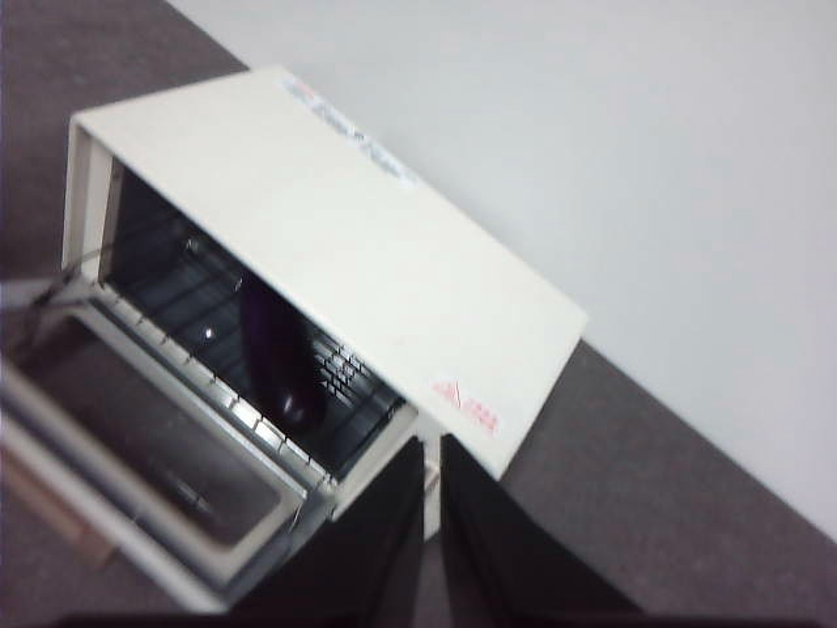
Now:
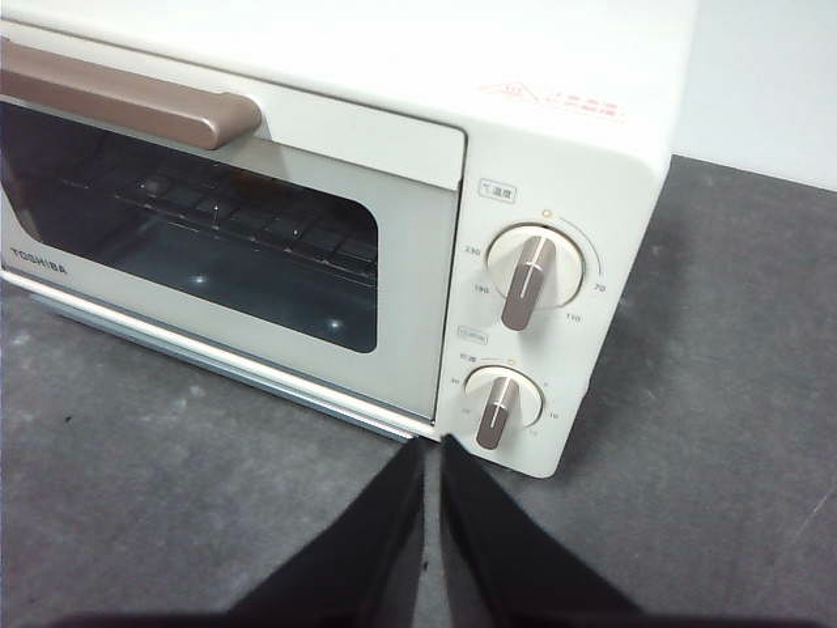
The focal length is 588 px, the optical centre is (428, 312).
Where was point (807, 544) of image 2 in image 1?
out of view
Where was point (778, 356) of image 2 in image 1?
[561, 518]
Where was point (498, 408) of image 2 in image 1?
hidden
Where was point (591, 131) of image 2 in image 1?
[475, 441]
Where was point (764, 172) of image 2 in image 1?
[621, 368]
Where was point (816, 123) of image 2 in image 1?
[663, 356]
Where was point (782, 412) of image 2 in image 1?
hidden
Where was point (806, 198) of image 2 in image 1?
[638, 400]
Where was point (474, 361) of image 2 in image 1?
hidden
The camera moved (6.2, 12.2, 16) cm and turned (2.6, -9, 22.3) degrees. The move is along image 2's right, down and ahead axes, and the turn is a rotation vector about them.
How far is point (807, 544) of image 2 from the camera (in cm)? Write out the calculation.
In image 1: out of view, so can't triangulate
Depth ~ 30.3 cm
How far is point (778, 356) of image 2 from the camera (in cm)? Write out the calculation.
In image 1: (561, 518)
Lens distortion: small
Without the rotation = (561, 518) rotated by (-2.6, 9, -22.3) degrees = (744, 471)
Disparity in y = 471 - 356 = 115 px
Pixels from centre = 471 - 312 = 159 px
Depth = (focal length * move down - pixels from centre * move ahead) / disparity = (588 * 12.2 - 159 * 16) / 115 = (7173.6 - 2544) / 115 = 4629.6 / 115 = 40.3 cm
